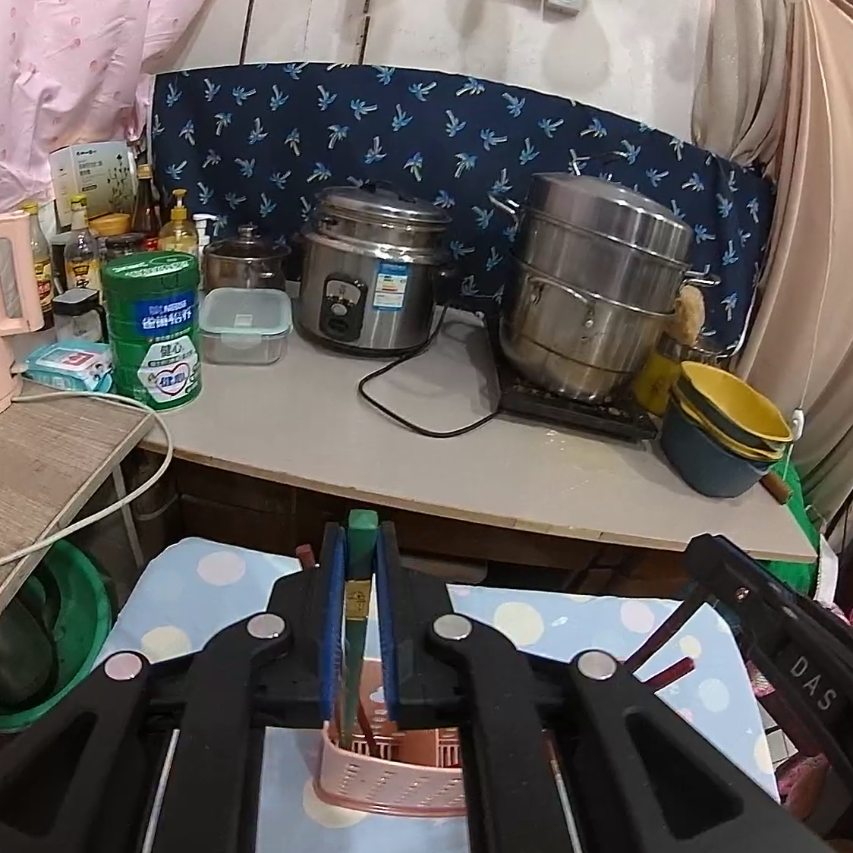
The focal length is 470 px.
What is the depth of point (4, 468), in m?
0.404
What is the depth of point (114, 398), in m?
0.555
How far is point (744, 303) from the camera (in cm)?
74.5
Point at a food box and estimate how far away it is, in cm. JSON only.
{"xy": [243, 316], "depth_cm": 71.9}
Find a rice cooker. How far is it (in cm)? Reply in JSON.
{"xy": [370, 271], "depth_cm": 69.5}
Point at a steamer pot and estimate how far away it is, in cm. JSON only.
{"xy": [593, 285], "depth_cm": 57.0}
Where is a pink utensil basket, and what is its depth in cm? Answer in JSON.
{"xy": [395, 779], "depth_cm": 19.9}
